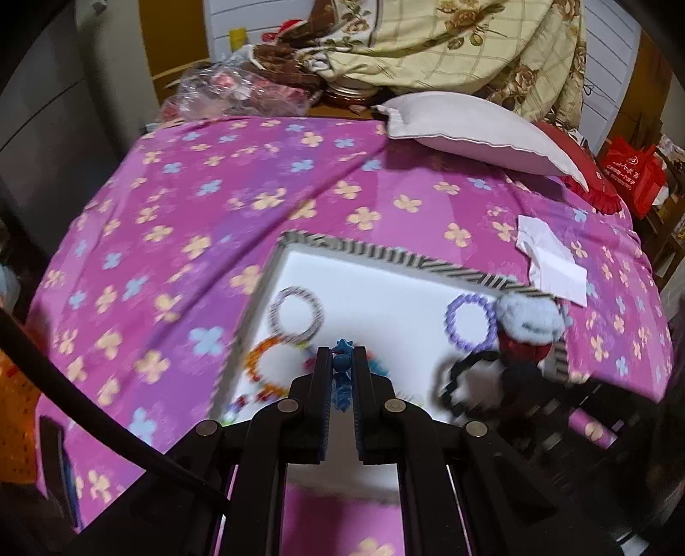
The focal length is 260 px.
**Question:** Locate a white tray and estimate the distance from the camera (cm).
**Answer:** (x=398, y=257), 26.6 cm

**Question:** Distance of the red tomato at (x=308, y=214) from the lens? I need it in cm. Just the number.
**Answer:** No red tomato in this image

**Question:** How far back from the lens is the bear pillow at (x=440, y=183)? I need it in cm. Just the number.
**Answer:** Not visible

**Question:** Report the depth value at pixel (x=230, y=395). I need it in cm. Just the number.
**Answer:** 20.5

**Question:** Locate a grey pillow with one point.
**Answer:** (x=480, y=128)

